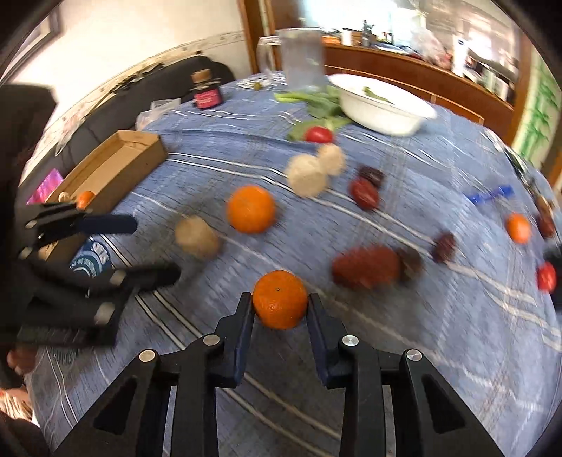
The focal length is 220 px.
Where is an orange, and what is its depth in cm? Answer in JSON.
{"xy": [280, 297], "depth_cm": 10.5}
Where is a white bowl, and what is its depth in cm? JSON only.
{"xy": [400, 118], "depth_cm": 19.3}
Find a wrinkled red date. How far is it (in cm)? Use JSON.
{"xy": [364, 192], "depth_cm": 16.0}
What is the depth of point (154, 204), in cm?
20.9
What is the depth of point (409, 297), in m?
0.122
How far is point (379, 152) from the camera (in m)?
0.212
